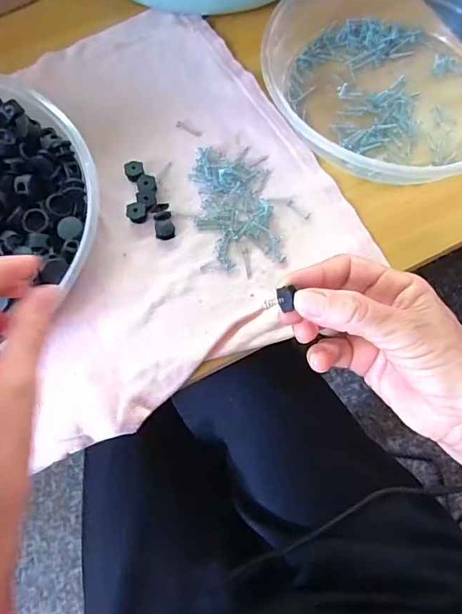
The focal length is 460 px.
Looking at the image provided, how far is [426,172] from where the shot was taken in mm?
319

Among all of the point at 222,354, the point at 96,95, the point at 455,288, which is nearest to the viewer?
the point at 222,354

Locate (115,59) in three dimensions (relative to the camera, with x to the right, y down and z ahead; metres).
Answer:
(-0.093, -0.200, 0.393)

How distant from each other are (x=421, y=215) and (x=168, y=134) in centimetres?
20.4

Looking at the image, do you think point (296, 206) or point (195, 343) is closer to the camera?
point (195, 343)

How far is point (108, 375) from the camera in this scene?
0.966 feet

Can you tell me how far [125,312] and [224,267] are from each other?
74 millimetres

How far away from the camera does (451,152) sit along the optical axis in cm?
35.6

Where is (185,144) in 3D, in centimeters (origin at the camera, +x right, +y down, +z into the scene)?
(-3.5, -12.3, 36.4)

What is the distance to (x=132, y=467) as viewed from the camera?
400mm

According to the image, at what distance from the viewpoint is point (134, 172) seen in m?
0.345

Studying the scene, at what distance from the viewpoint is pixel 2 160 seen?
0.317 meters

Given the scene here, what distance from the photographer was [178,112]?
0.374m

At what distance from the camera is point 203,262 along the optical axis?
1.068ft

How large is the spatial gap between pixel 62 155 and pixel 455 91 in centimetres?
31.1

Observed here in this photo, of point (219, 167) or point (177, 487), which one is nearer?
point (219, 167)

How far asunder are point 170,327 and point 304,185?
14.5cm

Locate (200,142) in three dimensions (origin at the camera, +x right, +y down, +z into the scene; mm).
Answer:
(-23, -125, 364)

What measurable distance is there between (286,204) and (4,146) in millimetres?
191

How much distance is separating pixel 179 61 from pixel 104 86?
2.56 inches

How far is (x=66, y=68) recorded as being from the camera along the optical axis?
15.25 inches

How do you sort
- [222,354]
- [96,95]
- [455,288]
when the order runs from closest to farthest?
[222,354]
[96,95]
[455,288]

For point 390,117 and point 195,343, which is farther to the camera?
point 390,117
